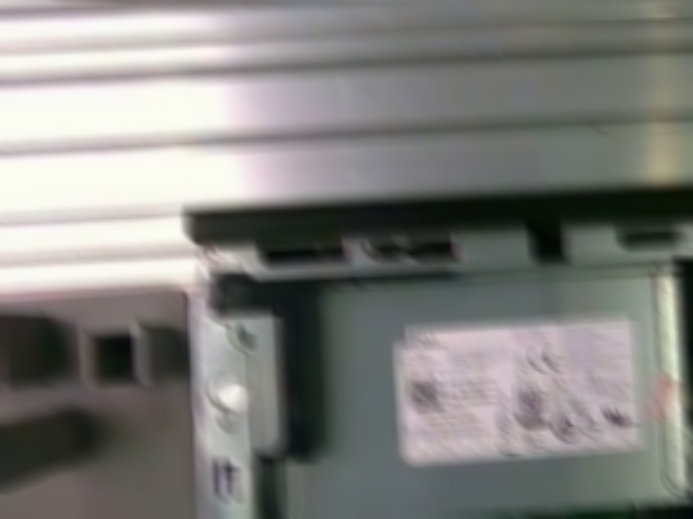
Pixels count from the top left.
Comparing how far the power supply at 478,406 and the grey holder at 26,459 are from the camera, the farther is the grey holder.
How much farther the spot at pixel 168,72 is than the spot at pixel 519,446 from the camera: 190 mm.
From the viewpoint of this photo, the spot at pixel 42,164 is 405 mm away.
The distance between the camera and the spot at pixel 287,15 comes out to 401 mm.
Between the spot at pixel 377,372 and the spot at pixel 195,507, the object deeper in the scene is the spot at pixel 195,507.
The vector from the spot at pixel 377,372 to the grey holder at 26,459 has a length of 203 mm.
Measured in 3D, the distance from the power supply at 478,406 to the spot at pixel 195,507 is 217 mm.
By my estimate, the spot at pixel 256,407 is 211 mm from the camera.
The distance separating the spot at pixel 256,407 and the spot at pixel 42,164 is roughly 259 mm.
